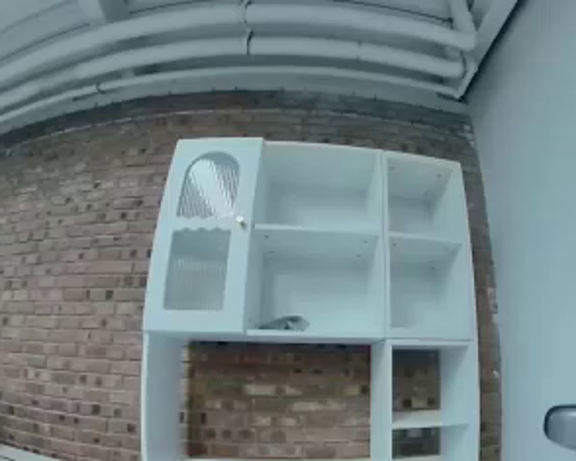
deeper object, the spot at (132, 108) vs the spot at (484, 328): the spot at (132, 108)
relative depth the spot at (383, 53) wrt the spot at (388, 446): 0.6 metres
estimated depth of the spot at (130, 81): 1.5 metres
depth reading for the spot at (177, 124): 1.5 metres
depth reading for the spot at (524, 246): 0.9 metres
the spot at (484, 328) / the spot at (524, 246) distance: 0.4 metres
